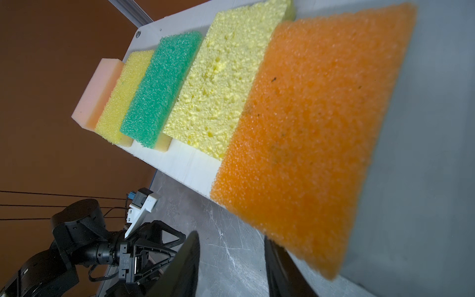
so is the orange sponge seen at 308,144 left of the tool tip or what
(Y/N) N
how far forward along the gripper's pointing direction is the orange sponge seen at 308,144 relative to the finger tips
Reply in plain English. Along the tool axis, the orange sponge seen at 308,144 sits beyond the tool tip by 0.8 cm.
